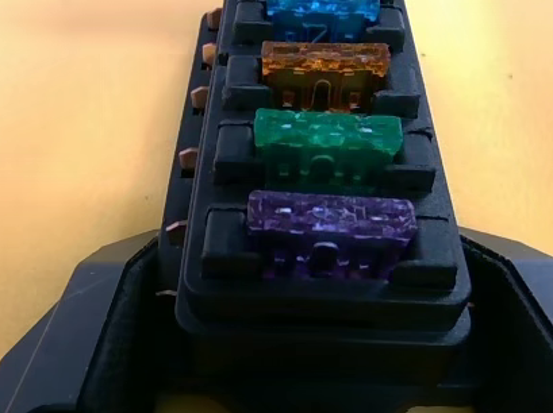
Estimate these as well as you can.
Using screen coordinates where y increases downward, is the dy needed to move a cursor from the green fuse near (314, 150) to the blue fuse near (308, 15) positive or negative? negative
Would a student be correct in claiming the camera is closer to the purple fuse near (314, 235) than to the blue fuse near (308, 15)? yes
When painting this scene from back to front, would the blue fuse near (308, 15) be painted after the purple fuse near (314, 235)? no
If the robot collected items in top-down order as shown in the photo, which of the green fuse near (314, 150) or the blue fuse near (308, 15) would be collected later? the green fuse
